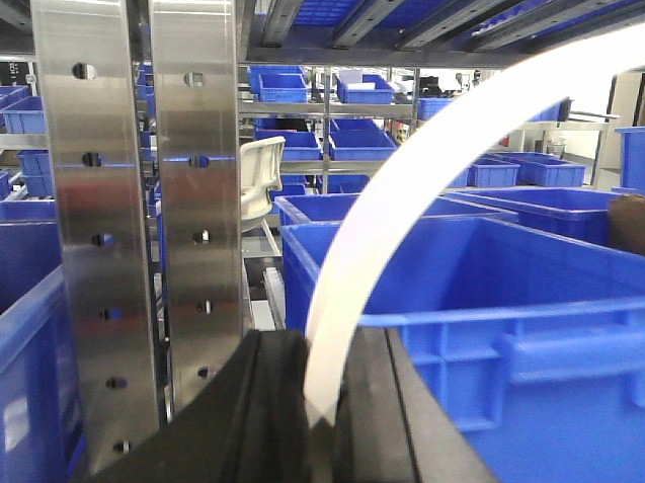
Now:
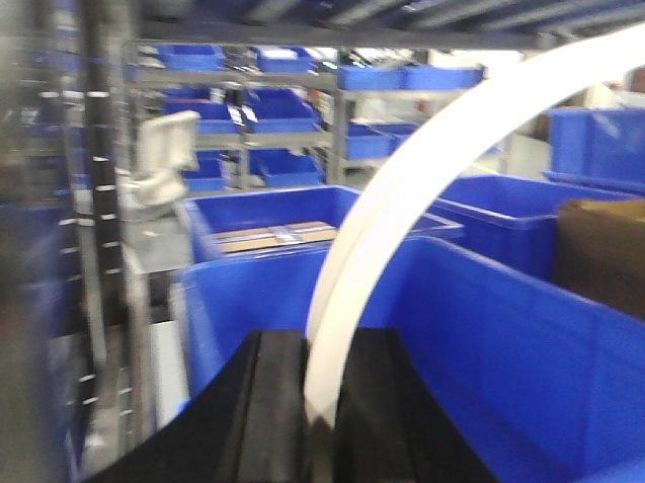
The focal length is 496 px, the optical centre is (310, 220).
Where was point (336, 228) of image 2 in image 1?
hidden
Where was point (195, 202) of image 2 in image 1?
[287, 199]
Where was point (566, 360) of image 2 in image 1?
[589, 299]
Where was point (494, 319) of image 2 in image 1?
[534, 276]
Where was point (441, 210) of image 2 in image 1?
[503, 208]
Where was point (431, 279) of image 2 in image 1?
[484, 252]
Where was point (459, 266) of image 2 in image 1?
[507, 237]
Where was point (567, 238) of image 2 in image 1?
[618, 227]
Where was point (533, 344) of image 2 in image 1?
[564, 291]
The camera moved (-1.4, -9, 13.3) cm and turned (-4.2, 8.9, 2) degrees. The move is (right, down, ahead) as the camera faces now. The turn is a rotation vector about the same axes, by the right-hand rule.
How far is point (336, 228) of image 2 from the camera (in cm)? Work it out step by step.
In image 1: hidden, so can't triangulate
Estimated depth: about 106.9 cm
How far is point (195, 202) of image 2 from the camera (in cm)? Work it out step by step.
In image 1: (287, 199)
Lens distortion: small
With the camera's turn undone = (287, 199) rotated by (4.2, -8.9, -2) degrees = (207, 164)
Shift in y = 164 - 202 = -38 px
Pixels from centre = 164 - 220 = -56 px
Depth = (focal length * move down - pixels from centre * move ahead) / shift = (496 * (-9) - (-56) * 13.3) / (-38) = (-4464 - (-744.8)) / (-38) = -3719.2 / (-38) = 97.9 cm
